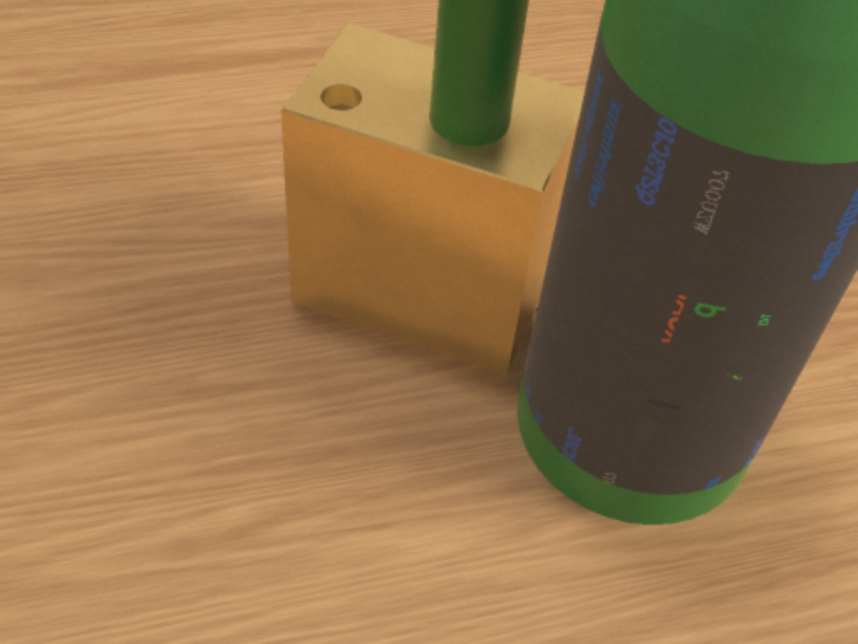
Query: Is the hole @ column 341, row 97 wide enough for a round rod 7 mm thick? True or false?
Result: true
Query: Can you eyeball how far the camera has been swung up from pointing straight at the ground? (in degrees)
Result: 40°
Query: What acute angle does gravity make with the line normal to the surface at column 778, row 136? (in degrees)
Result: 90°
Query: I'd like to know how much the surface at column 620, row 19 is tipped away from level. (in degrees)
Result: 90°
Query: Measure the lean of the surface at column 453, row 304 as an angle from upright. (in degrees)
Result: 0°
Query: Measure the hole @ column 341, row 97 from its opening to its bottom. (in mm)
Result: 7 mm
